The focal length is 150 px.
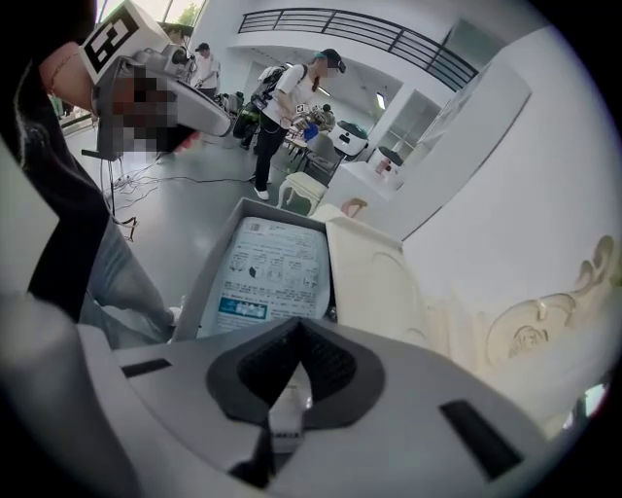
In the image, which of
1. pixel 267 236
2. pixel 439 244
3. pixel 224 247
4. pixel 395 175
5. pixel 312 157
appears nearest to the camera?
pixel 224 247

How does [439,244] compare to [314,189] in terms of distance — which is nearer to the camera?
[439,244]

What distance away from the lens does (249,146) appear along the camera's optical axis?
213.1 centimetres

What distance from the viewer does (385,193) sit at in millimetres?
849

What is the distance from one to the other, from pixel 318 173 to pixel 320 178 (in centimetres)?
13.5

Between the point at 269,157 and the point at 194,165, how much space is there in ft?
3.347

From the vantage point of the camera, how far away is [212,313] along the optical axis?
10.6 cm

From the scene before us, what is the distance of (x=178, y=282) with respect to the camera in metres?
0.755

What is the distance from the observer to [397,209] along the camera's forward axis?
0.765 m

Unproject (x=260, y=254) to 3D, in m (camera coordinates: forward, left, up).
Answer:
(0.144, 0.043, -0.007)

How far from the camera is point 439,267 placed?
0.409 metres

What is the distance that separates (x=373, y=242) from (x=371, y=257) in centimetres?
3.0

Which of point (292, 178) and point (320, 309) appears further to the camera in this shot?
point (292, 178)

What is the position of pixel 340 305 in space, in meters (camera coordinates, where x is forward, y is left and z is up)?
(0.118, -0.031, -0.050)

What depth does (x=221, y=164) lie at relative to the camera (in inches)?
63.22

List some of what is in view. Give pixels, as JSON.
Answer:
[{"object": "thin pale makeup packet", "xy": [289, 403]}]

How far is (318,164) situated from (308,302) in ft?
7.009

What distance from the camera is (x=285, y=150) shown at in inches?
104.20
